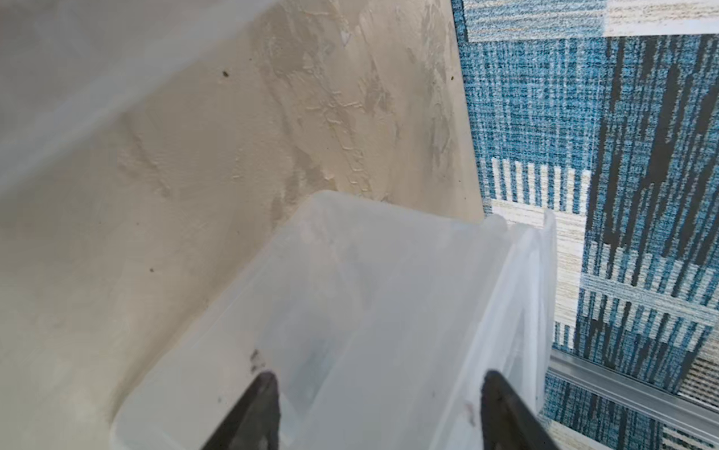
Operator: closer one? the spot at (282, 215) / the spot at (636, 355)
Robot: the spot at (282, 215)
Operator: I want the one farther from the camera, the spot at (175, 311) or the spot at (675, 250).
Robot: the spot at (675, 250)
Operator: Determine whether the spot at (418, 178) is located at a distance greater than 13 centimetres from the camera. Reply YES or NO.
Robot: YES
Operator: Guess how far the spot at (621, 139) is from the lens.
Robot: 33.1 centimetres
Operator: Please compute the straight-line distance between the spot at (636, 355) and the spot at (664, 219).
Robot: 28.3 centimetres
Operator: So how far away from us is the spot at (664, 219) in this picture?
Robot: 37.0 centimetres
